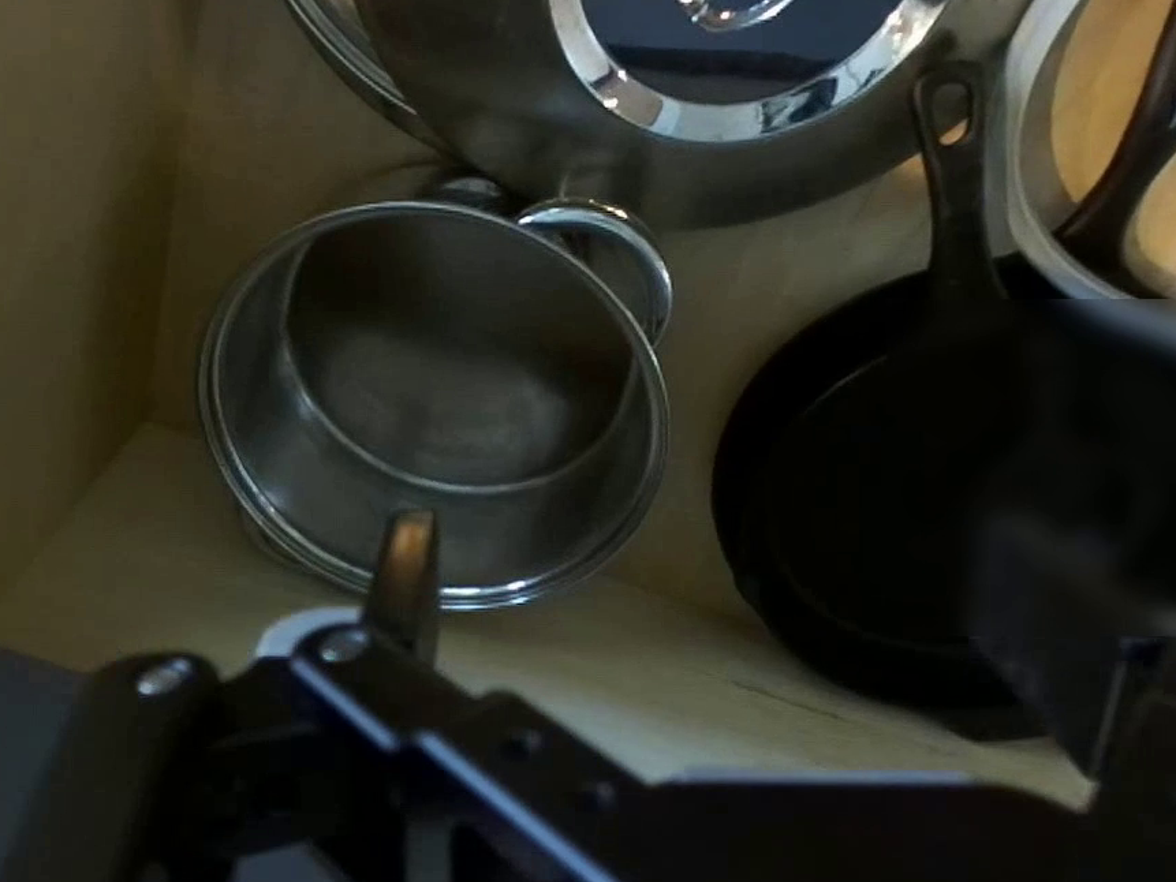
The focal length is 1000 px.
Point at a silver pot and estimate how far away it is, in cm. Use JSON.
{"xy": [455, 363], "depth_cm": 53.6}
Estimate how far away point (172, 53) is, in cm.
45.5
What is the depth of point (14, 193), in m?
0.378
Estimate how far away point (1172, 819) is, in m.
0.082
